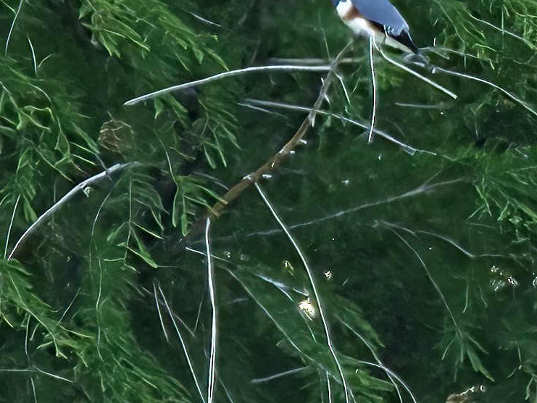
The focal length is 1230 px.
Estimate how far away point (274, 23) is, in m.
2.453
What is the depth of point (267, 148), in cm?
255.3
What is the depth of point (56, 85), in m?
2.394
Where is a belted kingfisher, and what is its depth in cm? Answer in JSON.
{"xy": [358, 2], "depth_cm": 220.0}
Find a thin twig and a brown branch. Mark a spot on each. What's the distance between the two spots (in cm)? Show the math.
Thin twig: pixel (227, 75), depth ≈ 226.6 cm
Brown branch: pixel (286, 146), depth ≈ 234.1 cm
Difference across the image ≈ 17.3 cm
Depth difference = 234.1 − 226.6 = 7.5 cm
Total distance = √(difference across the image² + depth difference²) = √(17.3² + 7.5²) = 18.9 cm
